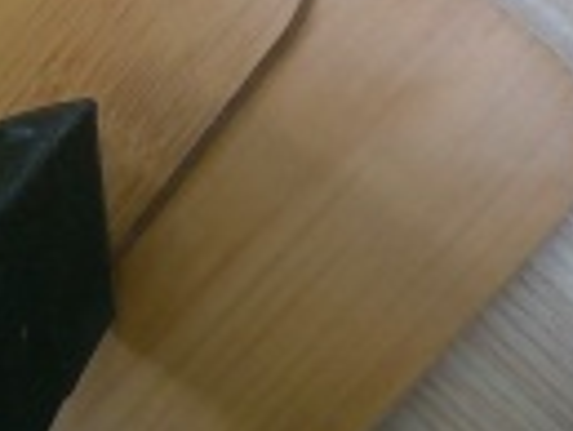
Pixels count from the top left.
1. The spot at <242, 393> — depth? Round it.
10 centimeters
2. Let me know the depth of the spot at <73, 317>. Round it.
9 centimeters
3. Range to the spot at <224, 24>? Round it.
11 centimeters
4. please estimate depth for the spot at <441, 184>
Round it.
10 centimeters
